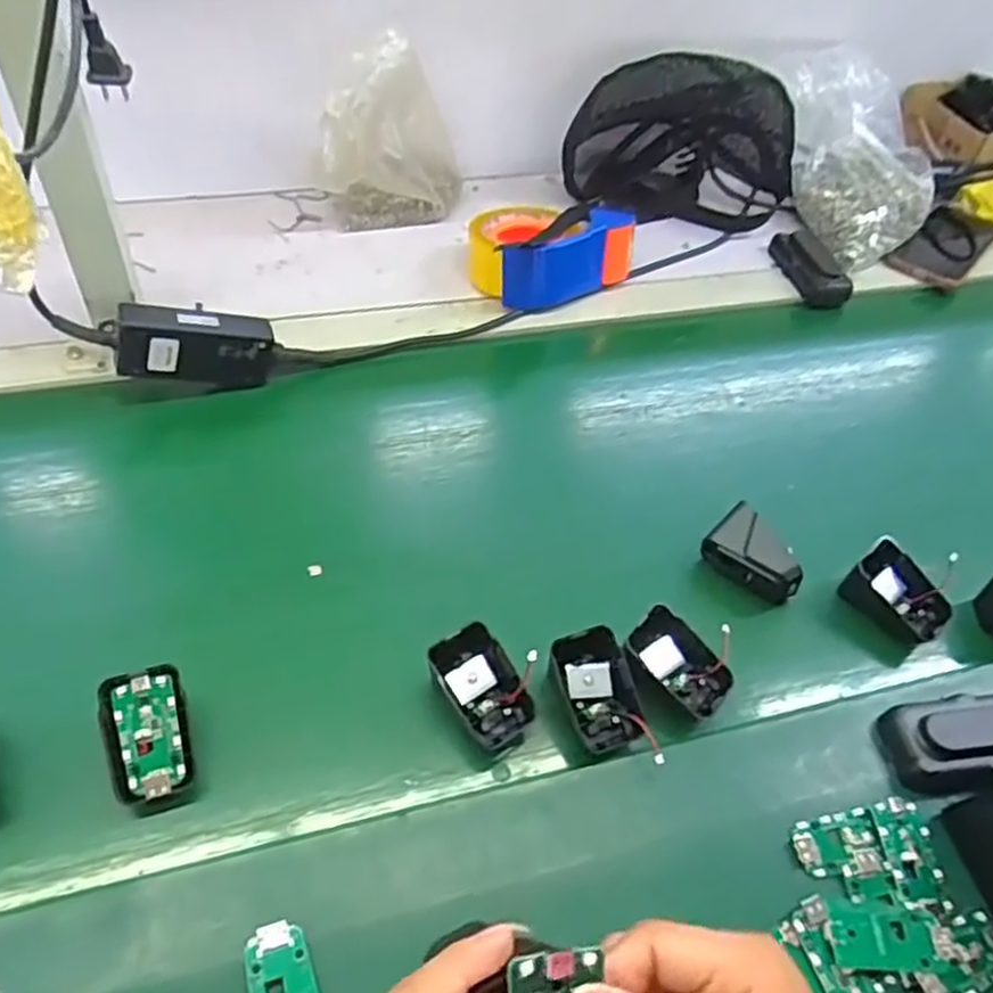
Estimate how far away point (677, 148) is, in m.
0.783
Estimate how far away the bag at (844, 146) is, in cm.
85.1
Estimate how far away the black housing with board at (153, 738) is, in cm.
43.9
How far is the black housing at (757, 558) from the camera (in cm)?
55.1
